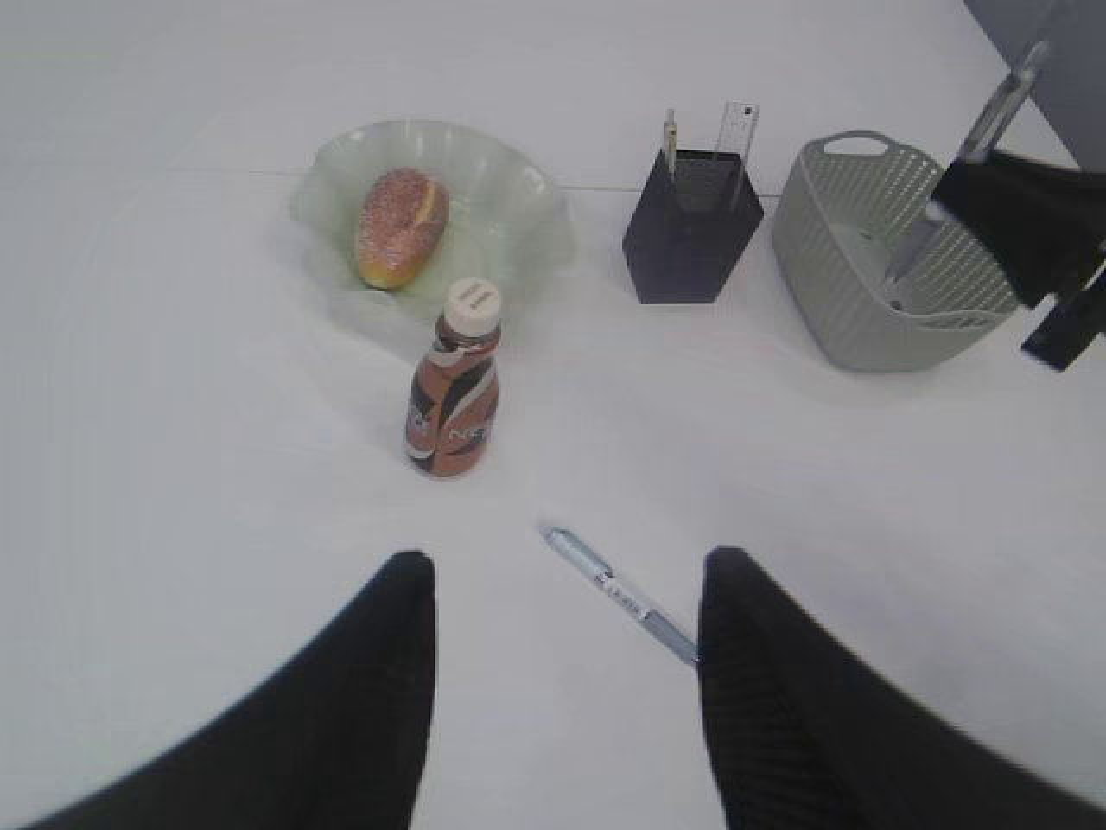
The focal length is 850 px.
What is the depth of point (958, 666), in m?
0.595
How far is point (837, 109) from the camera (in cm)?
95.0
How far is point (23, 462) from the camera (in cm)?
53.6
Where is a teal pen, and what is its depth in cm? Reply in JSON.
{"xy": [562, 540], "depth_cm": 57.7}
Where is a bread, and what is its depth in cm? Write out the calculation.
Location: (405, 215)
Opposite edges: (370, 284), (424, 175)
Size in pixels = √((424 − 370)² + (284 − 175)²) = 122 px
Actual size ≈ 9.6 cm
Depth = focal length × actual size ÷ size in pixels = 850 × 9.6 ÷ 122 = 66.9 cm
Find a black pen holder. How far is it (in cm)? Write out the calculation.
Location: (697, 217)
Opposite edges: (661, 303), (723, 154)
Size in pixels = √((723 − 661)² + (303 − 154)²) = 161 px
Actual size ≈ 12.9 cm
Depth = focal length × actual size ÷ size in pixels = 850 × 12.9 ÷ 161 = 68.1 cm
